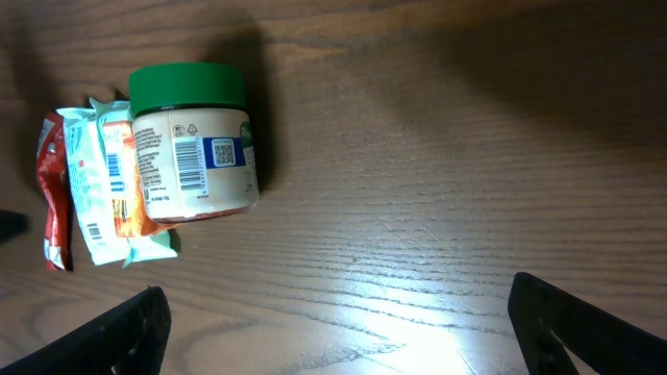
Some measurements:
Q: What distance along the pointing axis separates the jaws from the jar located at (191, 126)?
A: 10.4 centimetres
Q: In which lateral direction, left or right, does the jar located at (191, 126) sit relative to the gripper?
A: Left
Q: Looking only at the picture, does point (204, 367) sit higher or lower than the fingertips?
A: Lower
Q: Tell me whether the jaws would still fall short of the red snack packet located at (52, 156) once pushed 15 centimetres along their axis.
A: Yep
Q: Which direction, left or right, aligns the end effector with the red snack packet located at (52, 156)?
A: Left
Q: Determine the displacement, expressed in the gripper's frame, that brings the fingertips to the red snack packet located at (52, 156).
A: Left: 24.1 centimetres; down: 2.6 centimetres; forward: 20.0 centimetres
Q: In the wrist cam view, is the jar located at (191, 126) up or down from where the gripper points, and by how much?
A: Up: 2.5 centimetres
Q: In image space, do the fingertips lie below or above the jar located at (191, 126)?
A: Below
